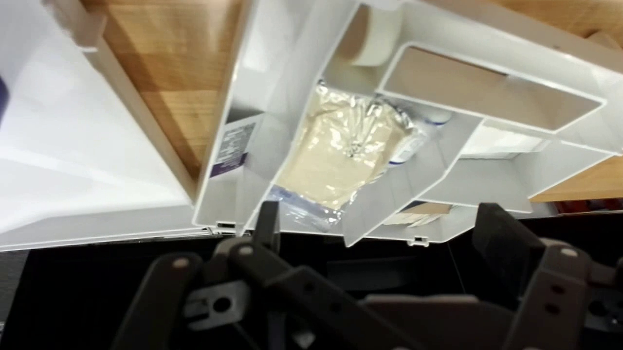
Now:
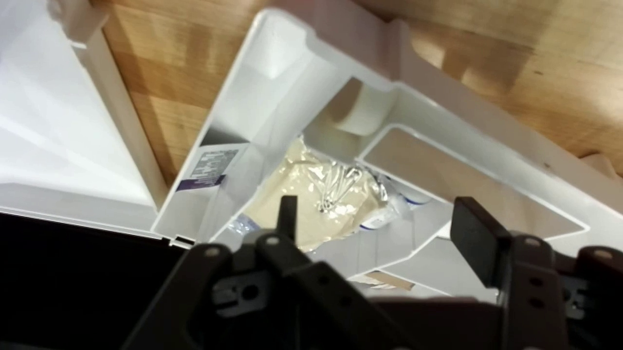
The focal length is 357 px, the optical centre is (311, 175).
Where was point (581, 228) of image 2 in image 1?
[598, 104]
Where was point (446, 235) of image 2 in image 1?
[470, 152]
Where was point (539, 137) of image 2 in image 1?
[543, 23]
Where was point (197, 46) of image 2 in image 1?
[196, 27]
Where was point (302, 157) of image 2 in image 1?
[323, 107]
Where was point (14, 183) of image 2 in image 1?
[49, 217]
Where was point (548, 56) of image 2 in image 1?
out of view
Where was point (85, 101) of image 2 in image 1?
[100, 115]
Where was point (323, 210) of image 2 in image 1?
[352, 155]
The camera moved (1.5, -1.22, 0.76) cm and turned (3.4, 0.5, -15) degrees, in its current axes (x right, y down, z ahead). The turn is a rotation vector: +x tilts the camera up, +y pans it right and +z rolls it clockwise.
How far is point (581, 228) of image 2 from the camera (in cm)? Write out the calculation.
Same point in image 1: (598, 104)
Lens distortion: small
Corrected for the turn = (598, 104) rotated by (-3.4, -0.5, 15) degrees = (598, 201)
Disparity in y = 201 - 228 = -27 px
Pixels from centre = 201 - 175 = 26 px
Depth = (focal length * move down - pixels from centre * move ahead) / disparity = (357 * (-1.22) - 26 * 0.76) / (-27) = (-435.54 - 19.76) / (-27) = -455.3 / (-27) = 16.9 cm
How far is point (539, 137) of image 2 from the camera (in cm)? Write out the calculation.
Same point in image 1: (543, 23)
Lens distortion: small
Corrected for the turn = (543, 23) rotated by (-3.4, -0.5, 15) degrees = (562, 111)
Disparity in y = 111 - 137 = -26 px
Pixels from centre = 111 - 175 = -64 px
Depth = (focal length * move down - pixels from centre * move ahead) / disparity = (357 * (-1.22) - (-64) * 0.76) / (-26) = (-435.54 - (-48.64)) / (-26) = -386.9 / (-26) = 14.9 cm
